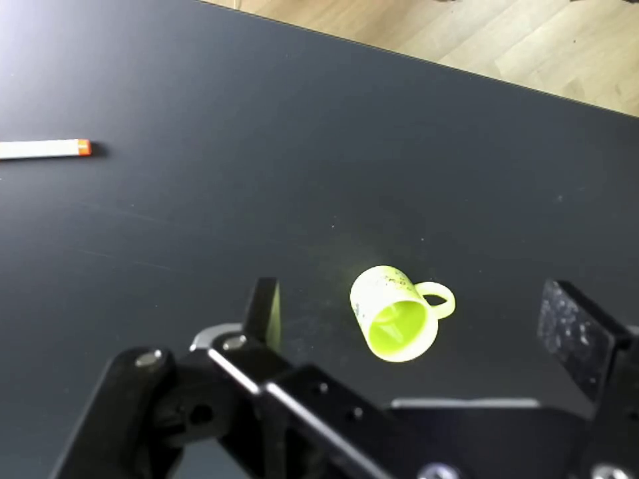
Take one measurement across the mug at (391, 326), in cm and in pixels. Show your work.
Actual size ≈ 10.1 cm
Opposite edges: (380, 359), (409, 279)
Size in pixels = √((409 - 380)² + (359 - 279)²) = 85 px
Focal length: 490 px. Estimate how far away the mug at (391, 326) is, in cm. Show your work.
Depth = focal length × actual size / size in pixels = 490 × 10.1 / 85 = 58.2 cm
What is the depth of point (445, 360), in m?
0.71
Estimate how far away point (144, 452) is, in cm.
8.6
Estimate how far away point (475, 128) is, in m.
0.59
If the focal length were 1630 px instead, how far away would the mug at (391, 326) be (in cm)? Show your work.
Depth = focal length × actual size / size in pixels = 1630 × 10.1 / 85 = 193.7 cm
